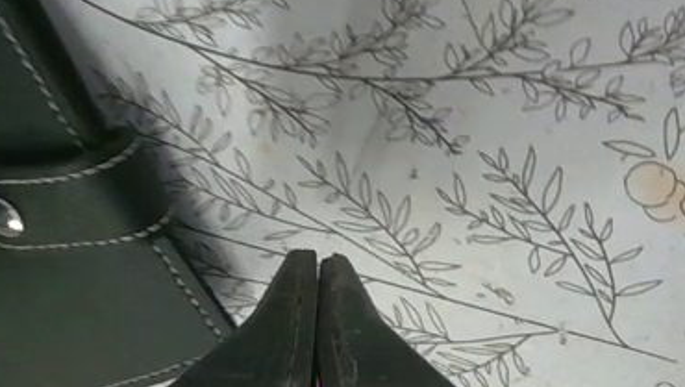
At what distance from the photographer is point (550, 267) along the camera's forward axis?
161 millimetres

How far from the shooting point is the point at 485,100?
0.14 m

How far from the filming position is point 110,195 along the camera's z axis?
154 mm

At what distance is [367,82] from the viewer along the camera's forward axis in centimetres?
14.8

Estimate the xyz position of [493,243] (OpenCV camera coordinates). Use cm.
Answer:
(3.0, 1.0, 16.1)

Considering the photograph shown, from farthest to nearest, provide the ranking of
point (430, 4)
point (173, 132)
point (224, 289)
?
point (224, 289) > point (173, 132) > point (430, 4)

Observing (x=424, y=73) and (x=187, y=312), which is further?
(x=187, y=312)

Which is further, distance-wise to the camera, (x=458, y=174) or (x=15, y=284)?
(x=15, y=284)

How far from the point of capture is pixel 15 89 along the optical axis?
0.15m

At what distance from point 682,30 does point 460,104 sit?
0.127ft

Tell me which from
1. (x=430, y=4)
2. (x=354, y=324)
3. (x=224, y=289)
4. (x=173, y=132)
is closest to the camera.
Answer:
(x=354, y=324)

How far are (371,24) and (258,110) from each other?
0.097 ft

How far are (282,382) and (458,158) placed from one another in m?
0.08

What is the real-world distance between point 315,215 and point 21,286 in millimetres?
67

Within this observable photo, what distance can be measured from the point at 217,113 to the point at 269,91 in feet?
0.04

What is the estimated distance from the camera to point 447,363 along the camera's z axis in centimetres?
18.2

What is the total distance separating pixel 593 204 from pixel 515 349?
0.134 ft

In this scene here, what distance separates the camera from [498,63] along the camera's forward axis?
0.459ft

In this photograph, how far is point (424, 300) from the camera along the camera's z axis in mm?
173

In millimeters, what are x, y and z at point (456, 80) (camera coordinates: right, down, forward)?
(20, -20, 143)

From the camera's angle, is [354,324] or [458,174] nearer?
[354,324]

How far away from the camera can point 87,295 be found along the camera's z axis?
0.563ft

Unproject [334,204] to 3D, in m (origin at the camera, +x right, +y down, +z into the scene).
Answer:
(-0.002, 0.002, 0.164)
